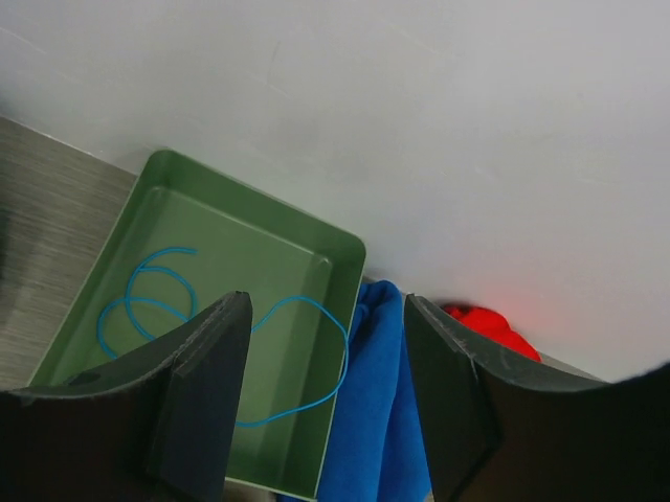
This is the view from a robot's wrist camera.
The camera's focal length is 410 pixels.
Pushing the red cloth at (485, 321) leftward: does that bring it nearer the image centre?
Yes

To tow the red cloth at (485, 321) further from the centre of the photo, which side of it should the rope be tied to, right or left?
Right

